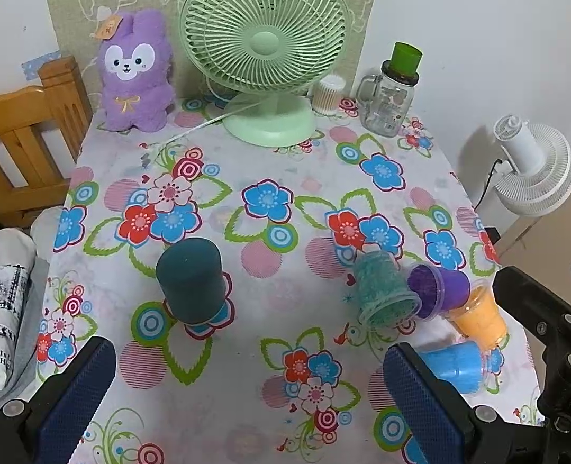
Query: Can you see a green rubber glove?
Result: No.
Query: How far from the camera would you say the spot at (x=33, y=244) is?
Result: 54.9 centimetres.
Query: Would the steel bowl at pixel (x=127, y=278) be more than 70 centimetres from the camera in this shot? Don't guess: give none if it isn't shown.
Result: none
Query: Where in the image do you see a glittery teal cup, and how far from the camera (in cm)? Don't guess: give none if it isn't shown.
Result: (x=383, y=296), 34.4 centimetres
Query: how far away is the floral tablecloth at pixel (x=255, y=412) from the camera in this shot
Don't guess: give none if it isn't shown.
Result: 31.3 centimetres.
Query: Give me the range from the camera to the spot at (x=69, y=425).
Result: 6.4 centimetres.
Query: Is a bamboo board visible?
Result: No.
